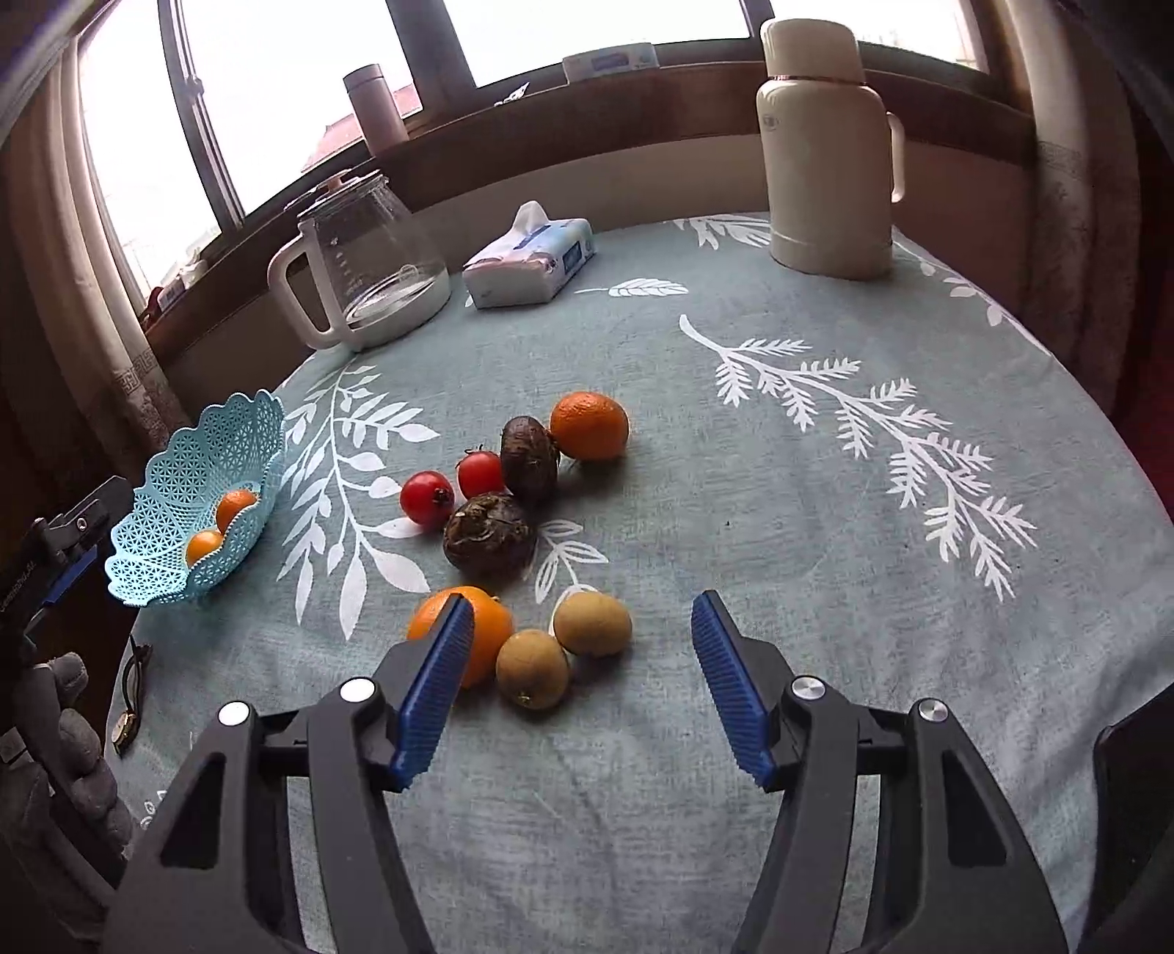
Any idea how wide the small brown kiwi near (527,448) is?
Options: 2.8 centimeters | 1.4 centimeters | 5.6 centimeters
2.8 centimeters
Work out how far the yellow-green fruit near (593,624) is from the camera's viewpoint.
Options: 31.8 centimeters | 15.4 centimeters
15.4 centimeters
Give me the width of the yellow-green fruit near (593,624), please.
2.8 centimeters
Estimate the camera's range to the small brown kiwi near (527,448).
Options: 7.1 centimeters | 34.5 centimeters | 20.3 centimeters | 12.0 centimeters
20.3 centimeters
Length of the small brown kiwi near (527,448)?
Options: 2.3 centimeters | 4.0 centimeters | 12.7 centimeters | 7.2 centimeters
4.0 centimeters
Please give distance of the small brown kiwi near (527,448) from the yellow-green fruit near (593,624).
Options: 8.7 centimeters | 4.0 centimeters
8.7 centimeters
